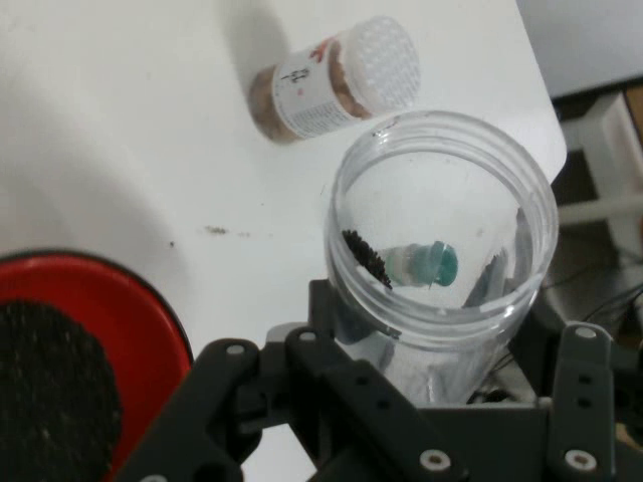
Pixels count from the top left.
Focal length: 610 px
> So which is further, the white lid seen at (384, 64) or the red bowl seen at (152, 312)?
The white lid.
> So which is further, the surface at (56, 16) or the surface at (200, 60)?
The surface at (200, 60).
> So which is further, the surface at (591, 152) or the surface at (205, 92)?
The surface at (591, 152).
